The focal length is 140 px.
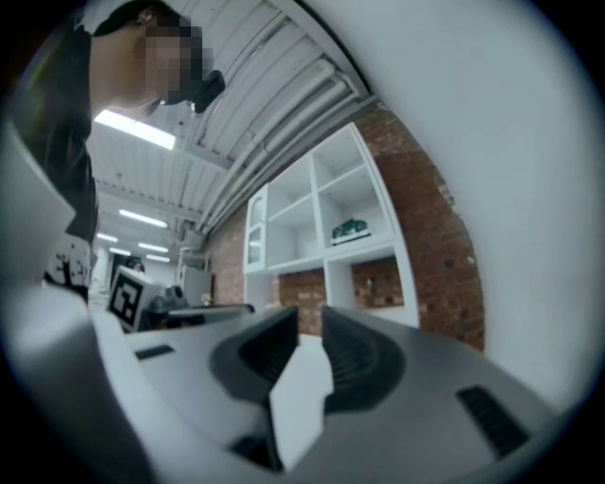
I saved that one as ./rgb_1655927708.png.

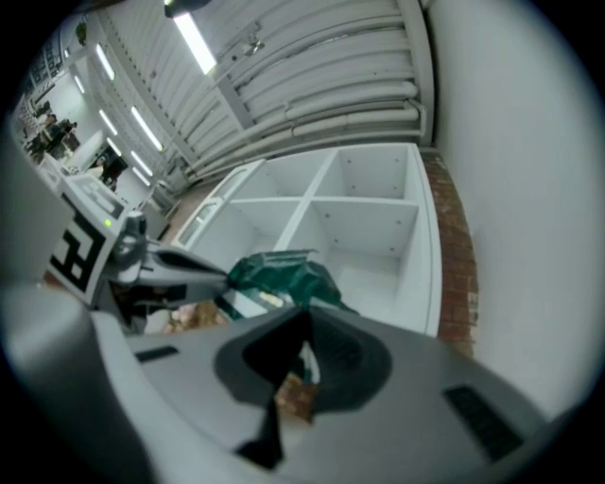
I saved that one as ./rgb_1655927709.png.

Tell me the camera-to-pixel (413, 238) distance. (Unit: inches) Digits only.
10.5
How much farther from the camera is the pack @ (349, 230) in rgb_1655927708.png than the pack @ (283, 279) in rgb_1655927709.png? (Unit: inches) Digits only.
15.6
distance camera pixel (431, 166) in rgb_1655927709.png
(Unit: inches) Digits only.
27.9
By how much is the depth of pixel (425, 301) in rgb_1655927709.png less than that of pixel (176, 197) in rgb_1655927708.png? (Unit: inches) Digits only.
86.0
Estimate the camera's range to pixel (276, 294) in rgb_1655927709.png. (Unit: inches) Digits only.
5.5
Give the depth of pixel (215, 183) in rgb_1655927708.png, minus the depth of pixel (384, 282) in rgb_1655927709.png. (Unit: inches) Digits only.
71.6
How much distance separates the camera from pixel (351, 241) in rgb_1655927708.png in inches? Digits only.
20.4
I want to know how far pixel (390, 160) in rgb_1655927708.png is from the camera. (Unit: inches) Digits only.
29.2
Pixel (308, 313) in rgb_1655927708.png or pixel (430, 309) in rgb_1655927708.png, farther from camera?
pixel (308, 313) in rgb_1655927708.png
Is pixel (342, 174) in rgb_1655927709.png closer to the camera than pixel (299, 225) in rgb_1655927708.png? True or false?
True.
